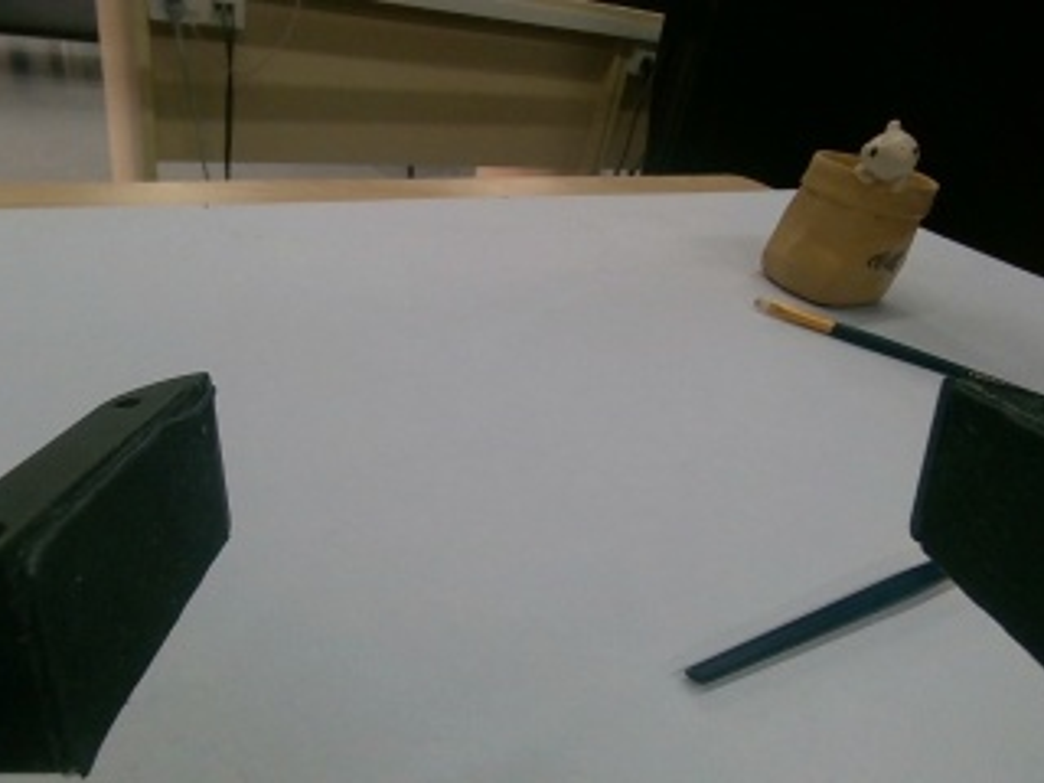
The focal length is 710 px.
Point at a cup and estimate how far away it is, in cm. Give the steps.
Location: (846, 230)
Edge pixels: (801, 184), (910, 243)
Apparent size = sqrt((910 - 801)**2 + (243 - 184)**2) = 124 px
Real size ~ 7.2 cm
Depth = focal length * real size / apparent size = 710 * 7.2 / 124 = 41.2 cm
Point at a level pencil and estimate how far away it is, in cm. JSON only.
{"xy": [817, 624], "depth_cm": 20.2}
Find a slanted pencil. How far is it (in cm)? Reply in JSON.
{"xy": [879, 344], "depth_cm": 38.6}
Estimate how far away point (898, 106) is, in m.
1.062
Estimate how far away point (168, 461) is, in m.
0.079
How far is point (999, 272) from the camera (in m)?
0.552
